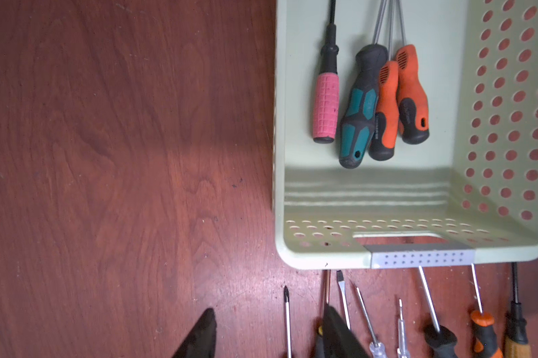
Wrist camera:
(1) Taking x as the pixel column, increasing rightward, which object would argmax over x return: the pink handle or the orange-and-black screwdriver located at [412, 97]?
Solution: the orange-and-black screwdriver
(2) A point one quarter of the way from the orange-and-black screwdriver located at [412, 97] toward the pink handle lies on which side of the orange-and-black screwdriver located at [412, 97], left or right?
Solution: left
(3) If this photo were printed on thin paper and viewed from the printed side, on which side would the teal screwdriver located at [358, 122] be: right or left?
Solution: right
